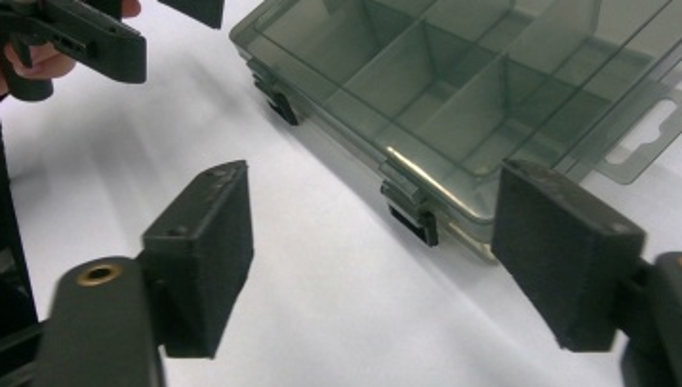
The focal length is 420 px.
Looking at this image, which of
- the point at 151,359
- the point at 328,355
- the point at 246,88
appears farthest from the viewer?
the point at 246,88

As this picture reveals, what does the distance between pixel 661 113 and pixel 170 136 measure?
0.281 meters

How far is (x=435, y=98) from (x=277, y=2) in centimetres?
11.6

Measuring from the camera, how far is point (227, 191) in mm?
82

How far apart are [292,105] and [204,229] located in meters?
0.185

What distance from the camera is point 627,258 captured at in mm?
72

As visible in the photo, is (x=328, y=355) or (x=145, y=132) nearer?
(x=328, y=355)

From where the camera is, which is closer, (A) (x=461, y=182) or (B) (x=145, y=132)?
(A) (x=461, y=182)

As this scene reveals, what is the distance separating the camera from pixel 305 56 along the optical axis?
0.748 ft

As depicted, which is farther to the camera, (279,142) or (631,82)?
(279,142)

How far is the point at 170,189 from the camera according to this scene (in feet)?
0.877

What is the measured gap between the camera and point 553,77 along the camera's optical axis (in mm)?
156

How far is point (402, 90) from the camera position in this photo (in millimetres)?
219

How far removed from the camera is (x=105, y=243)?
0.266 m

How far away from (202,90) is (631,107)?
0.269 metres

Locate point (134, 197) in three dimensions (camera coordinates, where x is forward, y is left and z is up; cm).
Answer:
(27.8, 13.9, -0.3)

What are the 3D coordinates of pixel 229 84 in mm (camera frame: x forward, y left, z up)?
(302, 81, 79)

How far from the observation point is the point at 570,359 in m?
0.144

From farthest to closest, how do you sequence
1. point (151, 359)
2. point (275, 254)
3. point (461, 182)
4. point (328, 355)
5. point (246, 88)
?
point (246, 88) → point (275, 254) → point (328, 355) → point (461, 182) → point (151, 359)

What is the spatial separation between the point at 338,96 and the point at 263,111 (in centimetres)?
9.8

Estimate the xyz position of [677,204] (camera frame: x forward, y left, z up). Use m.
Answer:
(0.157, -0.129, -0.004)

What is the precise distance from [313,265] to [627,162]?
135 millimetres

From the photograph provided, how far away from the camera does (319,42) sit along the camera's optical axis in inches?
9.00
